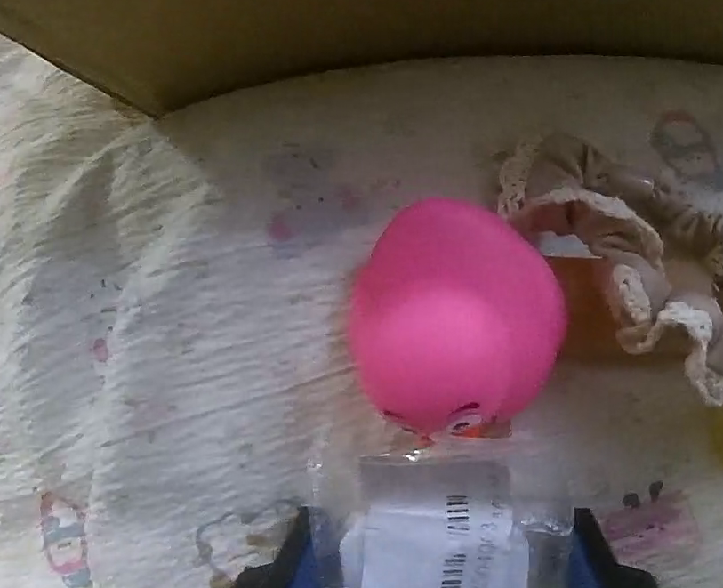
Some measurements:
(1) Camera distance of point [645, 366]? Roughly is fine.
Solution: 12 cm from the camera.
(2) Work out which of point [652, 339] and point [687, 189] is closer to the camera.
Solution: Point [652, 339] is the nearer one.
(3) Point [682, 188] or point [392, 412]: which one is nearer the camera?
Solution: Point [392, 412] is closer to the camera.
